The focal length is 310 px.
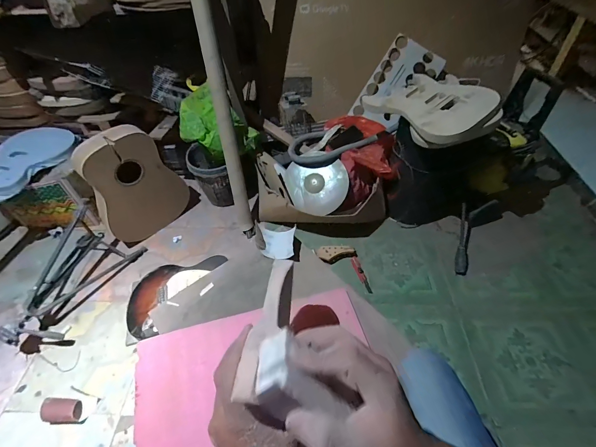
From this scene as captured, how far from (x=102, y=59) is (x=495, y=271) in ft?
6.12

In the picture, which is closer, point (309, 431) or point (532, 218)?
point (309, 431)

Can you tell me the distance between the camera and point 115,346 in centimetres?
112.4

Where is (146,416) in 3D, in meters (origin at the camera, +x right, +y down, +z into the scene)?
(-0.325, 0.414, 0.655)

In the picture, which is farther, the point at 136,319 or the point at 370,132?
the point at 370,132

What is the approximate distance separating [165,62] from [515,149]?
1517 mm

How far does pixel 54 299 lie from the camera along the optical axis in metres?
1.24

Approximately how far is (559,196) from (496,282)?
1.786 feet

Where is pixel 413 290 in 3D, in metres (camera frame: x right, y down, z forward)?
(0.468, 0.270, 1.235)

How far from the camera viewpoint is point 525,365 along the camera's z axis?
1039 mm

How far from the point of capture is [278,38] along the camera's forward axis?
147.9 centimetres

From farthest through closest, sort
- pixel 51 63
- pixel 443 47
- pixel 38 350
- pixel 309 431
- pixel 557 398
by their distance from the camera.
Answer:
pixel 443 47, pixel 51 63, pixel 38 350, pixel 557 398, pixel 309 431

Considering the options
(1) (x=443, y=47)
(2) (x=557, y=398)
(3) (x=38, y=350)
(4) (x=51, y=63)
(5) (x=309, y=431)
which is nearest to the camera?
(5) (x=309, y=431)

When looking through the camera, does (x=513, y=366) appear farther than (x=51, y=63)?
No

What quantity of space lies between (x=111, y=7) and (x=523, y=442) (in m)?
2.02

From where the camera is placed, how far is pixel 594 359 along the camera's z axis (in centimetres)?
104.4

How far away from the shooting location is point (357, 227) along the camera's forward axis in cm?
141.8

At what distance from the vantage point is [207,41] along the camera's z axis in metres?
1.07

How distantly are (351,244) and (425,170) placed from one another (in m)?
0.44

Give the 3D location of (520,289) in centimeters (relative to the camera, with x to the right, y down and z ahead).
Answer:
(92.8, 27.4, 127.1)

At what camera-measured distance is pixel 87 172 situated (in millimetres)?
1108

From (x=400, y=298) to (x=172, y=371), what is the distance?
0.87 meters

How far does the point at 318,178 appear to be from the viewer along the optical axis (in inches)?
52.49
